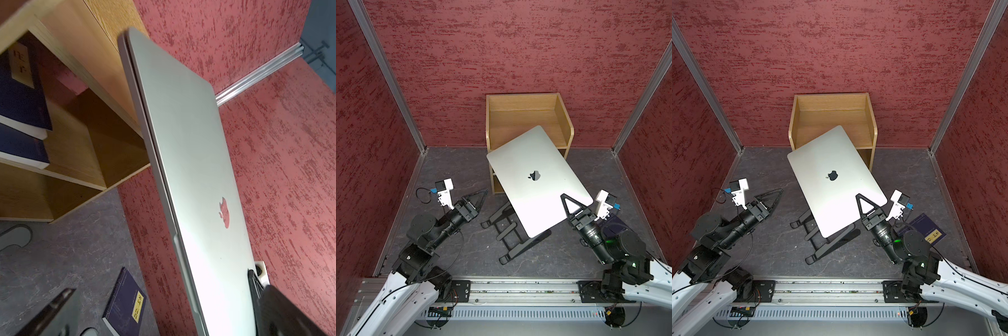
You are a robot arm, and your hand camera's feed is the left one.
The straight-line distance between the gripper tips and the laptop lid near (194, 149) is 12 cm.
